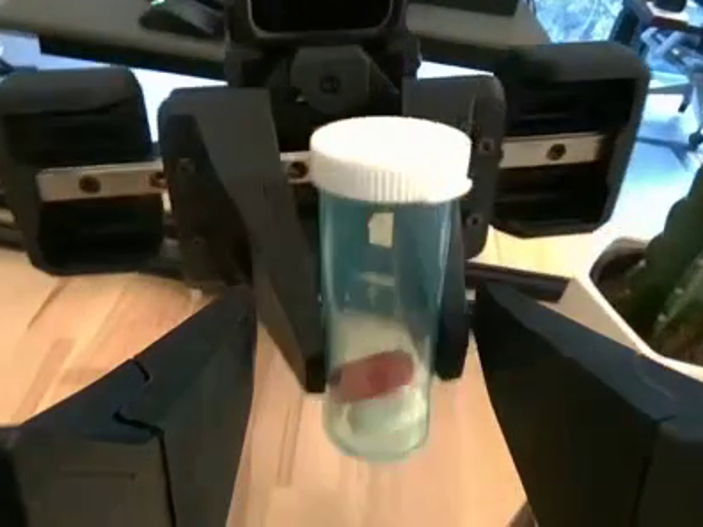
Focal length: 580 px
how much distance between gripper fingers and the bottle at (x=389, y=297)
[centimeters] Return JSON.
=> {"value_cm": 1.3}
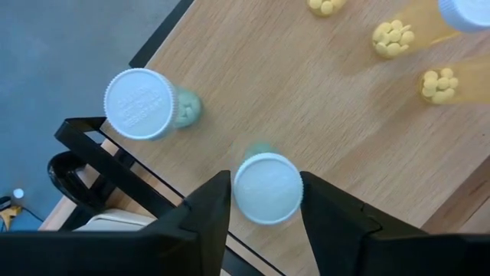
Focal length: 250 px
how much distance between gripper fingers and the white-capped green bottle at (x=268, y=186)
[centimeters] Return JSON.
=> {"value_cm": 1.9}
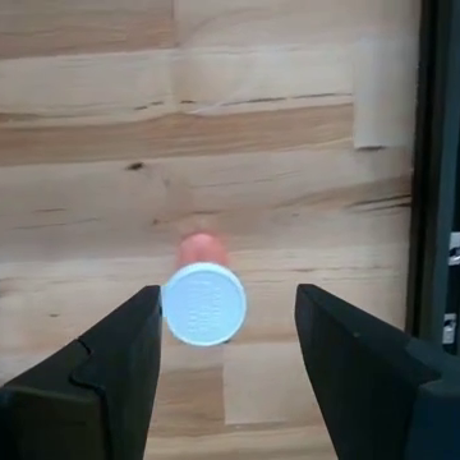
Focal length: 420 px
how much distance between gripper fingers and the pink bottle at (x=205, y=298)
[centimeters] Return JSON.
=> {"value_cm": 1.7}
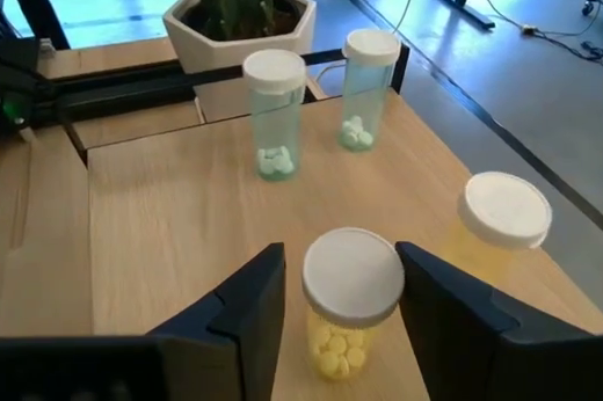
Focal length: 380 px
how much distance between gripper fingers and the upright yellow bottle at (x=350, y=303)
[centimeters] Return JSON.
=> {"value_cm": 2.3}
